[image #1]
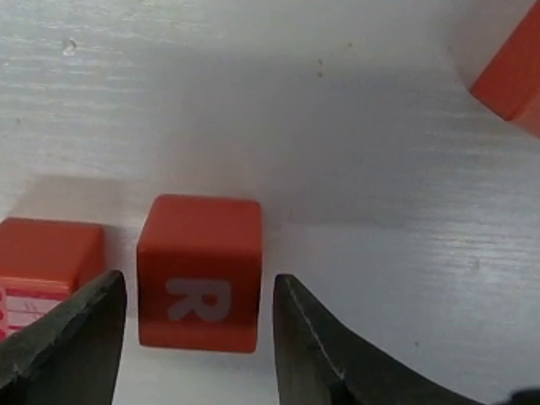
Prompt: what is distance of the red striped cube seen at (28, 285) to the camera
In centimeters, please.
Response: 14.3

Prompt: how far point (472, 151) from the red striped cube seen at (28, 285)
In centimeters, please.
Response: 11.7

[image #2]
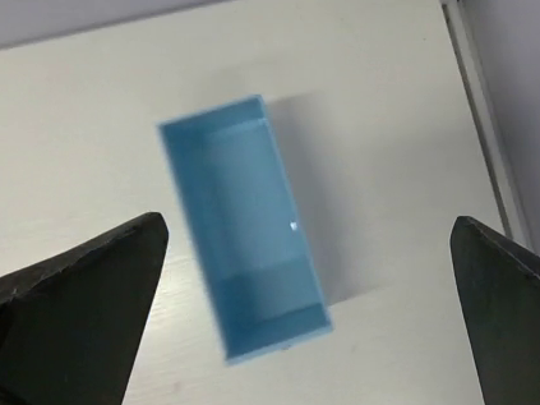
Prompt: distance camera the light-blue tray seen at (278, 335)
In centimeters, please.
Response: 35.7

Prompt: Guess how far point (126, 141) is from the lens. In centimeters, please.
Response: 42.0

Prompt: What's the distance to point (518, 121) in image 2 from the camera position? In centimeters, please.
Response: 39.6

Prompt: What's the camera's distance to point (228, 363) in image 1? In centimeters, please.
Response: 18.8

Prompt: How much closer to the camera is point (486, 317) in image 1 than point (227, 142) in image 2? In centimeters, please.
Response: 23.0

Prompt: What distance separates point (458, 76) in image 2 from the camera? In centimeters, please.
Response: 41.1

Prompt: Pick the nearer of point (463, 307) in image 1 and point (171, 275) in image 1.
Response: point (171, 275) in image 1

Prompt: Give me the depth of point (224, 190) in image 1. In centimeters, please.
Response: 16.6

